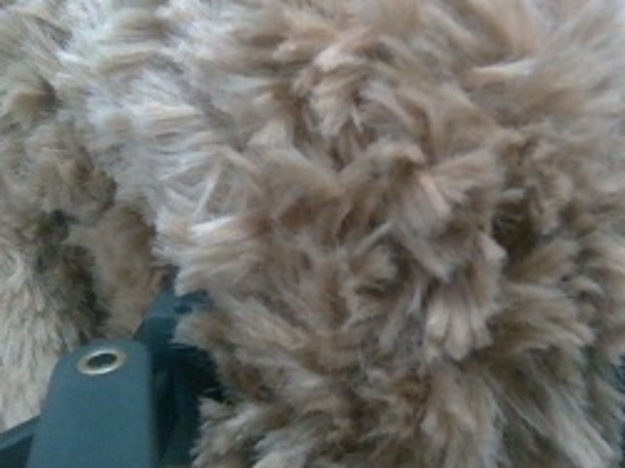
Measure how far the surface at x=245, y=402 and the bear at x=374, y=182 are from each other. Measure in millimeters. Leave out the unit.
35
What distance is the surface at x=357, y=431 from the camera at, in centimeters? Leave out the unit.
7.0
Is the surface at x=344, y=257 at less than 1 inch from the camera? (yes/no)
no
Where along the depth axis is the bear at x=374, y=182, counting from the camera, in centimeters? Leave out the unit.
6.8
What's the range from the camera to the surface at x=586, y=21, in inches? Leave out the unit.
2.7
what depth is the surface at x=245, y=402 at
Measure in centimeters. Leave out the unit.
7.5
